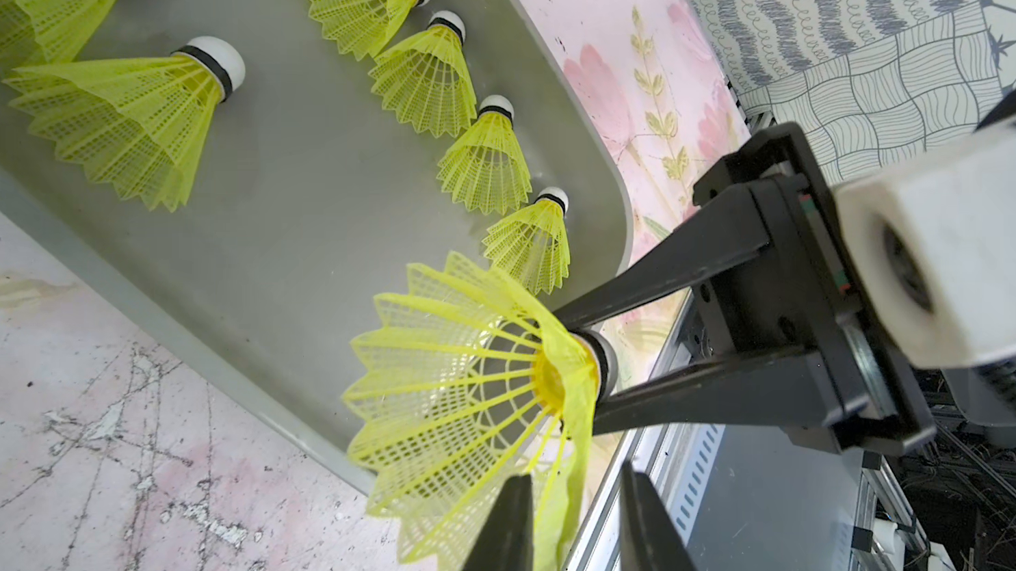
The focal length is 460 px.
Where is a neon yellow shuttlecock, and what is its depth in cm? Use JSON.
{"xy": [124, 114], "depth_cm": 17.3}
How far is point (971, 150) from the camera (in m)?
0.071
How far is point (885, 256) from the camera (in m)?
0.086
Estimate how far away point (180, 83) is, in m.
0.201
